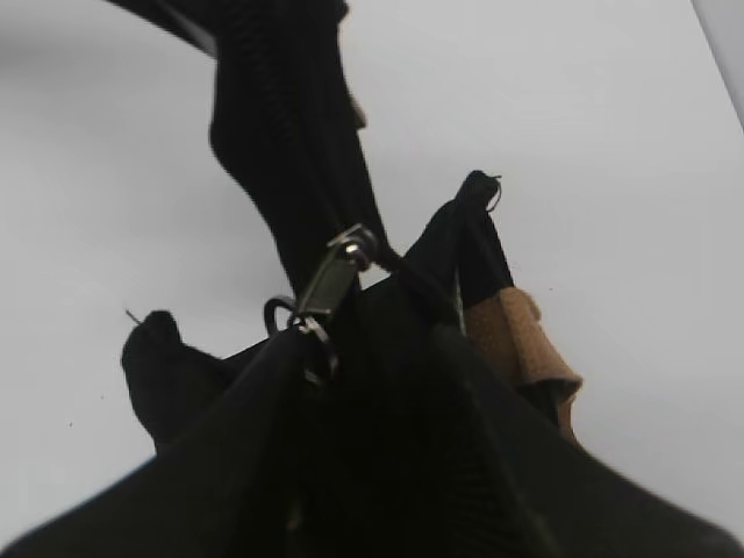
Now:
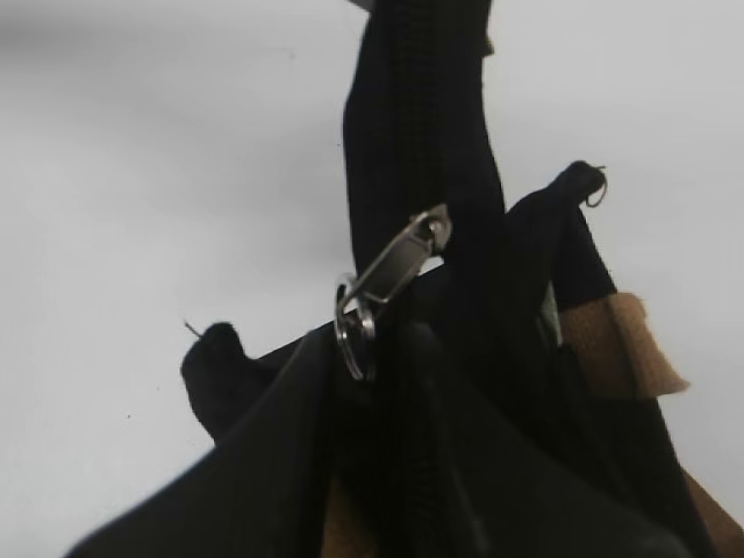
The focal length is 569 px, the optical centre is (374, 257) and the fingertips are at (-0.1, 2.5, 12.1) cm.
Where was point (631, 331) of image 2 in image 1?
[517, 322]
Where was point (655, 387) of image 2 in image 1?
[535, 373]
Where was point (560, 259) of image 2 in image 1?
[464, 261]
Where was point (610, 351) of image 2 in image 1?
[503, 342]
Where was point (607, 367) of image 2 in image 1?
[501, 357]
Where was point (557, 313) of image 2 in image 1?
[462, 311]
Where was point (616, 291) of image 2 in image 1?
[511, 286]
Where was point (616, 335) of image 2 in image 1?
[506, 327]
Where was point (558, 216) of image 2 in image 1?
[459, 222]
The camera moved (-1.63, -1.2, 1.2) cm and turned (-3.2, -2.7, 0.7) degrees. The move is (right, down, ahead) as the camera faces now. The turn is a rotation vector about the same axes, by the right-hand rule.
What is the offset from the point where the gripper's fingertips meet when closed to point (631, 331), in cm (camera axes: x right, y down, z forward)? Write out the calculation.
In image 1: (517, 322)
Lens distortion: small
Corrected for the turn = (517, 322) rotated by (3.2, 2.7, -0.7) degrees = (546, 289)
Shift in x = 546 - 631 = -85 px
Pixels from centre = 546 - 374 = 172 px
Depth = (focal length × move right - pixels from centre × move ahead) / shift = (569 × (-1.63) - 172 × 1.2) / (-85) = (-927.47 - 206.4) / (-85) = -1133.87 / (-85) = 13.3 cm
Right of the camera = (x - centre x) × depth / focal length = (631 - 374) × 13.3 / 569 = 6.0 cm
Down from the camera = (y - centre y) × depth / focal length = (331 - 257) × 13.3 / 569 = 1.7 cm
From the fingertips = (right, down, depth) - fingertips = (6.0, 1.7, 13.3) - (-0.1, 2.5, 12.1) = (6.1, -0.8, 1.2) cm
Between the fingers? no
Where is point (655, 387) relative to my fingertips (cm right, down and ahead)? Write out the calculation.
In image 1: (535, 373)
Lens distortion: small
Corrected for the turn = (535, 373) rotated by (3.2, 2.7, -0.7) degrees = (564, 340)
Shift in x = 564 - 655 = -91 px
Pixels from centre = 564 - 374 = 190 px
Depth = (focal length × move right - pixels from centre × move ahead) / shift = (569 × (-1.63) - 190 × 1.2) / (-91) = (-927.47 - 228) / (-91) = -1155.47 / (-91) = 12.7 cm
Right of the camera = (x - centre x) × depth / focal length = (655 - 374) × 12.7 / 569 = 6.3 cm
Down from the camera = (y - centre y) × depth / focal length = (387 - 257) × 12.7 / 569 = 2.9 cm
From the fingertips = (right, down, depth) - fingertips = (6.3, 2.9, 12.7) - (-0.1, 2.5, 12.1) = (6.4, 0.4, 0.6) cm
Between the fingers? no
